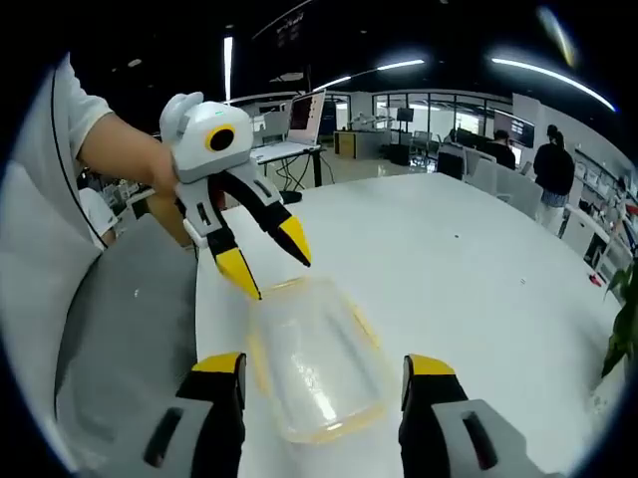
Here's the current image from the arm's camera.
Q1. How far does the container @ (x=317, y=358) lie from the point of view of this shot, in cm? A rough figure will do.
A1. 24 cm.

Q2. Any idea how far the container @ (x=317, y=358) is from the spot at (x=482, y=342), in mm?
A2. 244 mm.

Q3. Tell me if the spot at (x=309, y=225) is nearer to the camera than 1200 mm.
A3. Yes.

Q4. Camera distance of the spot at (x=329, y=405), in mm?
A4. 188 mm.

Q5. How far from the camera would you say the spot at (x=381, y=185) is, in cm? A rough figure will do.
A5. 76 cm.

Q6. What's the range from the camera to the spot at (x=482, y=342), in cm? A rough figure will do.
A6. 22 cm.

